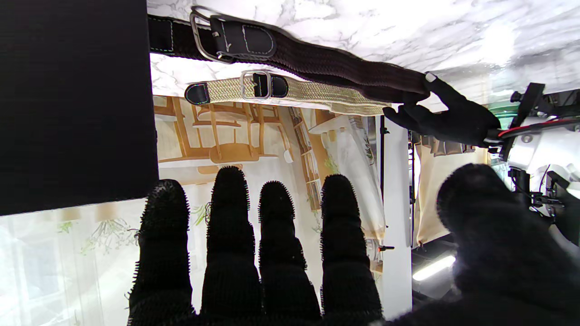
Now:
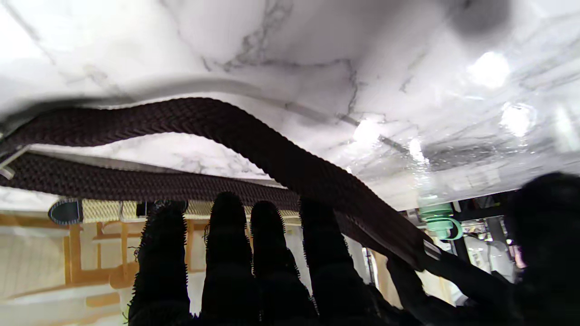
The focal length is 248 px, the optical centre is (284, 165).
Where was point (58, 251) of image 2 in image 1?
[172, 133]
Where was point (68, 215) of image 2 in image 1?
[199, 98]
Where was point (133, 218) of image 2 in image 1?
[251, 99]
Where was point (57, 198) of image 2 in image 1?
[187, 84]
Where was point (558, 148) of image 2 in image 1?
out of view
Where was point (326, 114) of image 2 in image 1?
out of view
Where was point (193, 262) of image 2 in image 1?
[265, 149]
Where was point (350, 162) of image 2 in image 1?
[443, 47]
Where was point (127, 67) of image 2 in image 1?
out of view
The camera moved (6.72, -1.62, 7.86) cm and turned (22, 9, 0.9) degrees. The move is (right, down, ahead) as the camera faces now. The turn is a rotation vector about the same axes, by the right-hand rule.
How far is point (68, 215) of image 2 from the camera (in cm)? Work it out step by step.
Same point in image 1: (199, 98)
Lens distortion: small
Corrected for the turn = (199, 98) rotated by (-22, -9, -0.9) degrees = (155, 196)
Shift in x = 155 − 68 = 87 px
Pixels from centre = 155 − 284 = -129 px
Depth = (focal length × move right − pixels from centre × move ahead) ÷ shift = (248 × 6.72 − (-129) × 7.86) ÷ 87 = (1666.56 − (-1013.94)) ÷ 87 = 2680.5 ÷ 87 = 30.8 cm
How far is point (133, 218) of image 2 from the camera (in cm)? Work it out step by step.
Same point in image 1: (251, 99)
Lens distortion: small
Corrected for the turn = (251, 99) rotated by (-22, -9, -0.9) degrees = (211, 196)
Shift in x = 211 − 133 = 78 px
Pixels from centre = 211 − 284 = -73 px
Depth = (focal length × move right − pixels from centre × move ahead) ÷ shift = (248 × 6.72 − (-73) × 7.86) ÷ 78 = (1666.56 − (-573.78)) ÷ 78 = 2240.34 ÷ 78 = 28.7 cm
